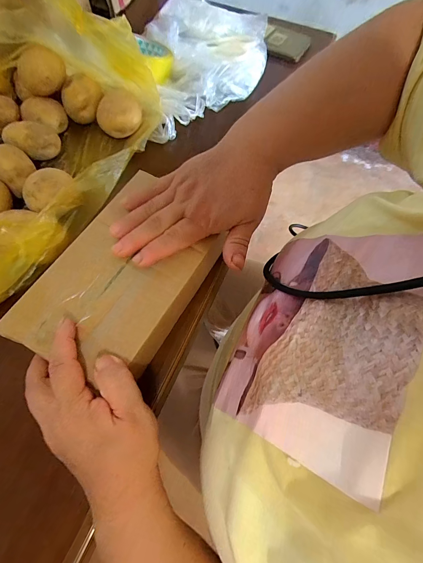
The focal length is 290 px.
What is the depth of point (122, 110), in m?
0.39
